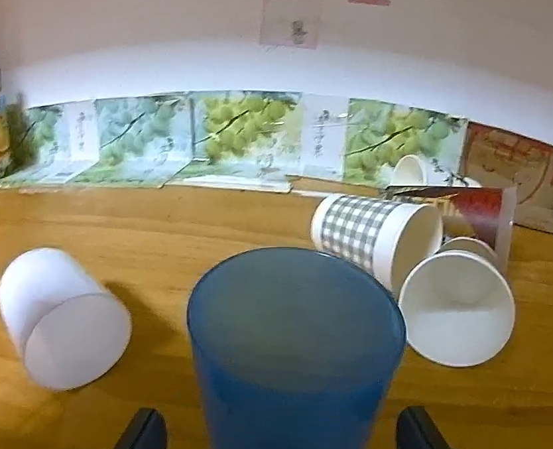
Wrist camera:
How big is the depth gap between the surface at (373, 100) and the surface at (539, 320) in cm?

22.7

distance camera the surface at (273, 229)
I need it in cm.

38.7

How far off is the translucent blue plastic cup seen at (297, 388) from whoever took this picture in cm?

8.6

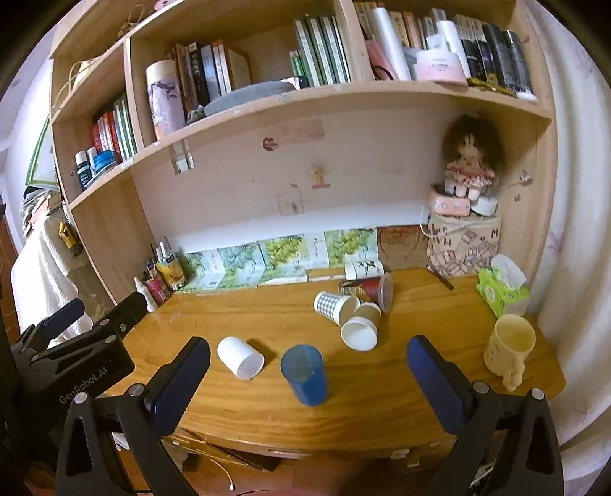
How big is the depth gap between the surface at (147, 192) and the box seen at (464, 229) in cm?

18.0

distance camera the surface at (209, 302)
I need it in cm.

67.3

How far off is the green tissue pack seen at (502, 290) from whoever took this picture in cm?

38.4

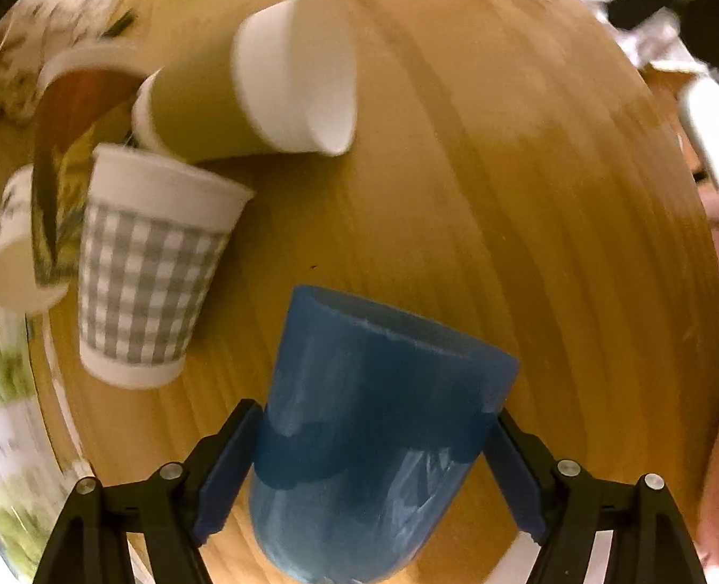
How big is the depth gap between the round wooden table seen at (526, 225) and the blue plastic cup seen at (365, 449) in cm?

5.6

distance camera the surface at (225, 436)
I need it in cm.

8.5

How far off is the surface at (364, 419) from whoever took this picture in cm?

7.3

